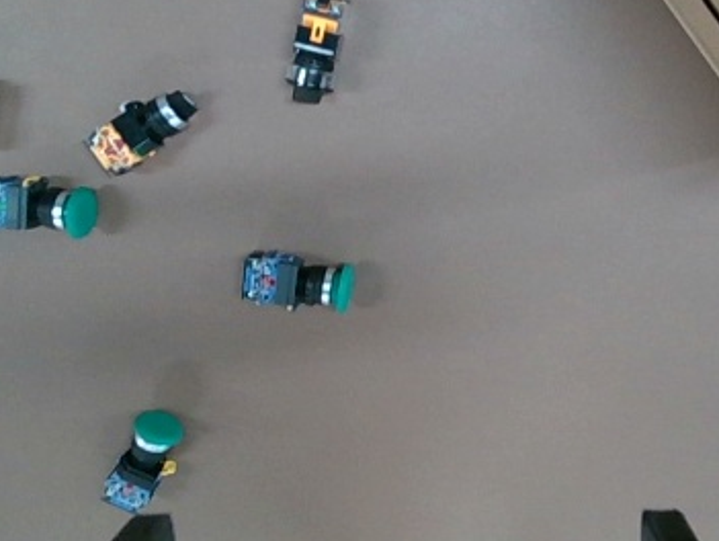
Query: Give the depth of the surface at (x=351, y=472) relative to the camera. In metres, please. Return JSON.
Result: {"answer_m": 0.668}
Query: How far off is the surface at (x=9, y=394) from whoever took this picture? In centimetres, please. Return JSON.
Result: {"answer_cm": 67.5}
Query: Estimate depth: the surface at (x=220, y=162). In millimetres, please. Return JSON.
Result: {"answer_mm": 609}
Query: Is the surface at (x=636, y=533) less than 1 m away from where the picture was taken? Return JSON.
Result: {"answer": true}
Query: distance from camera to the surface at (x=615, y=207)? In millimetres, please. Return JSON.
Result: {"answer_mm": 590}
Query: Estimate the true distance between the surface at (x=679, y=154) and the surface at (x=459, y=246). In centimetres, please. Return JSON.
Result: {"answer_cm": 18.2}
